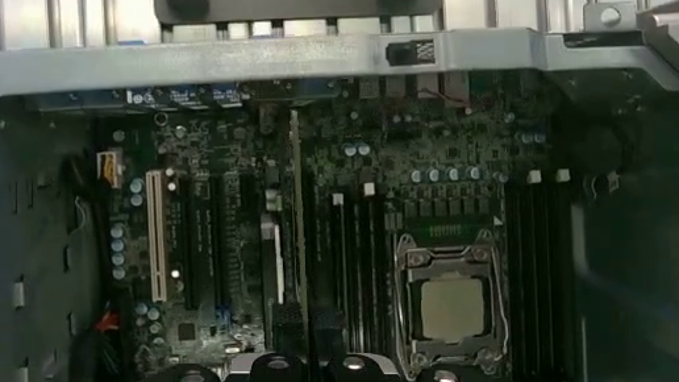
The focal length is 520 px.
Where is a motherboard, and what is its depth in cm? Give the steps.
Position in the image: (345, 199)
Endpoints: (109, 237), (507, 223)
Span in the image = sqrt((507 - 109)**2 + (237 - 223)**2) = 398 px
Real span ~ 27.3 cm
Distance = focal length * real span / span in the image = 520 * 27.3 / 398 = 35.7 cm
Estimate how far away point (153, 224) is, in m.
0.339
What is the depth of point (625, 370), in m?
0.319
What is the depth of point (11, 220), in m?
0.229
